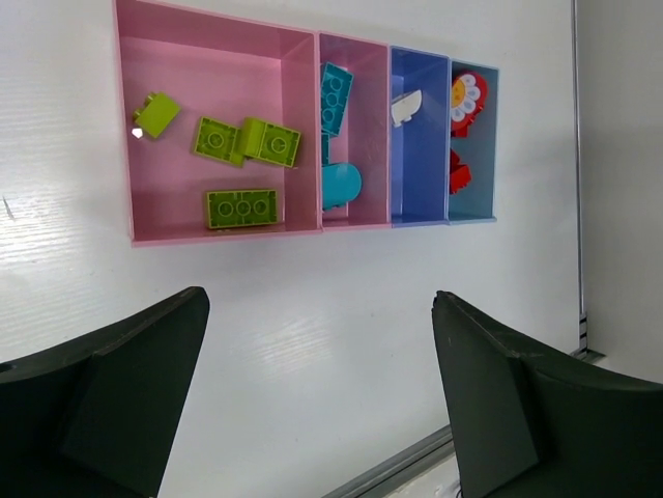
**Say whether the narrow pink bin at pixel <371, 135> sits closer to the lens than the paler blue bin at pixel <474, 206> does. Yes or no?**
Yes

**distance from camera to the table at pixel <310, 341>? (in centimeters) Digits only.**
44.2

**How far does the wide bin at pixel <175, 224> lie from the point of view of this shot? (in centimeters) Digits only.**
35.8

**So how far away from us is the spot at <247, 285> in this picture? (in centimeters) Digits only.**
39.9

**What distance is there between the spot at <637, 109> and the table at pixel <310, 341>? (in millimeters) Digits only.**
609

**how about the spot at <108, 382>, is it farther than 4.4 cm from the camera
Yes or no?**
Yes

